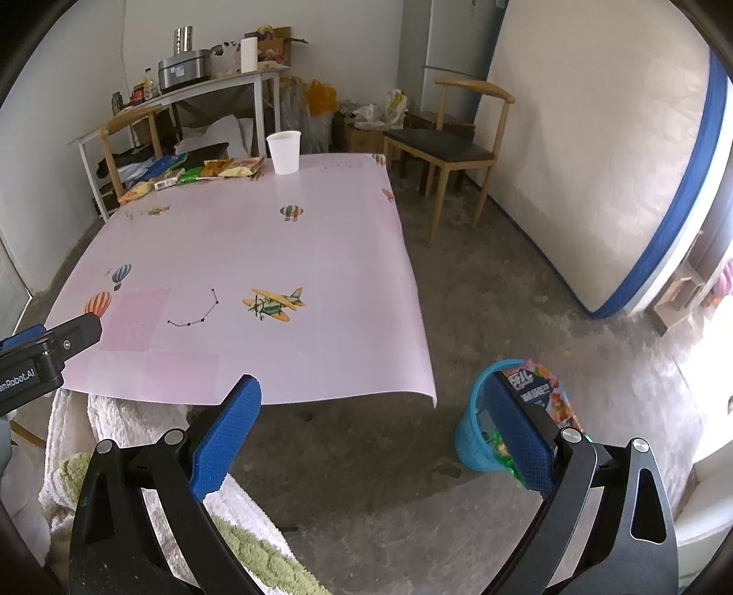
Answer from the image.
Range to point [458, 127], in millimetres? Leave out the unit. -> 1200
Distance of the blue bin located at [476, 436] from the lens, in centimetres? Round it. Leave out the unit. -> 45
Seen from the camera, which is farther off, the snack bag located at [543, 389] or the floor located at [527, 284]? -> floor
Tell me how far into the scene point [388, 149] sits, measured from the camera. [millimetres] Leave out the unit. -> 1088
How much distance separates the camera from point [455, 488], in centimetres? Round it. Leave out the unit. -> 52
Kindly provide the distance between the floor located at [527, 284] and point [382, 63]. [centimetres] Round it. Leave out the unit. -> 200
